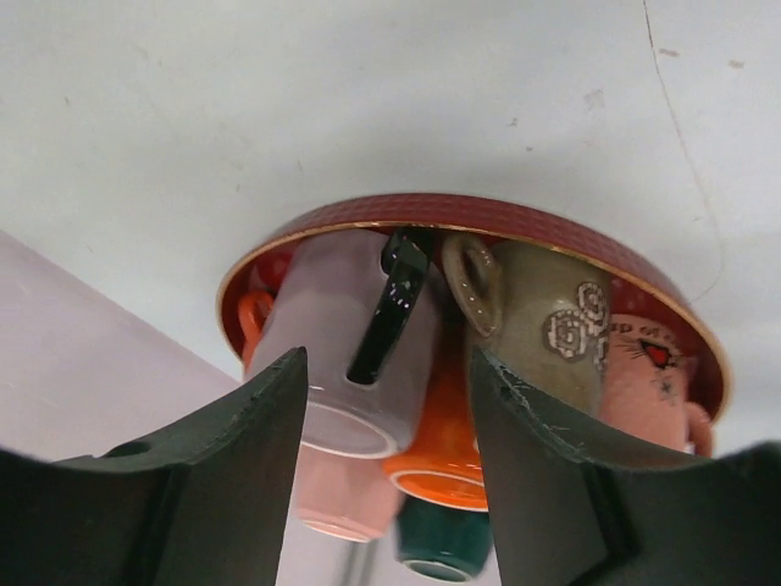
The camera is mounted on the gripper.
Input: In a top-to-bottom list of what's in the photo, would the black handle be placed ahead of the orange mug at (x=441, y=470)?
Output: yes
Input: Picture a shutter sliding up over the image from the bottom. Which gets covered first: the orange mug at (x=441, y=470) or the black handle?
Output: the orange mug
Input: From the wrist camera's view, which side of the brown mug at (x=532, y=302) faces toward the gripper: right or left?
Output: left
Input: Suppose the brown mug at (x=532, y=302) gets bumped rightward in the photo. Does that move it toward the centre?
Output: no
